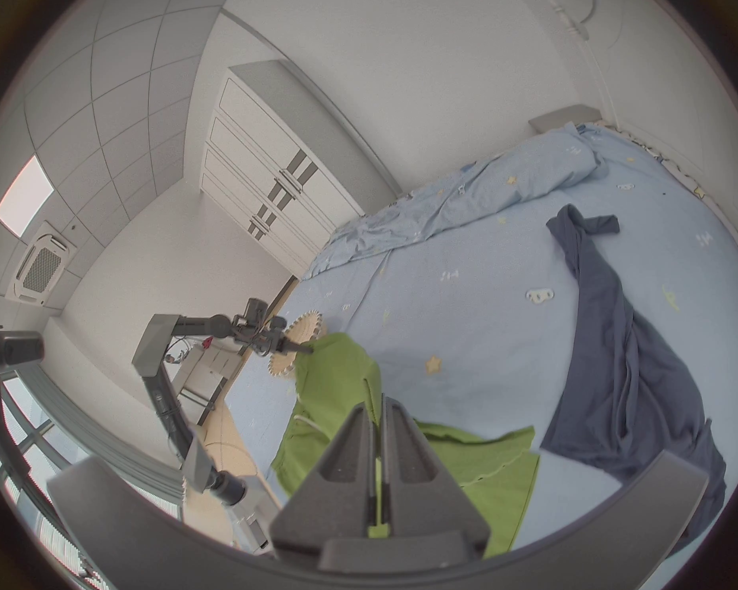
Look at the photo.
Tell me if pixel (199, 232) is farther away than pixel (230, 155).
Options: No | Yes
Yes
So how far away from us is pixel (462, 257) in this picture?
Options: 0.52 m | 0.24 m | 0.17 m | 0.36 m
0.52 m
How far is pixel (441, 148) from me, looking through this camera?
Options: 0.83 m | 1.27 m
1.27 m
how far is pixel (462, 257) from pixel (199, 232) in real life
Options: 3.67 m | 1.73 m
3.67 m
Let me check the distance from pixel (327, 276) to pixel (441, 148).
Options: 0.84 m | 0.57 m | 1.23 m
1.23 m
How far away does pixel (230, 153) sit from the point where this was shot?
Options: 1.34 m | 4.82 m | 0.70 m | 2.54 m
1.34 m
does pixel (327, 276) exceed 0.51 m in distance from the camera
Options: No | Yes
Yes
How far away does pixel (239, 330) sit from the point where this was shot?
Options: 0.29 m | 0.45 m | 1.07 m | 0.69 m
0.45 m
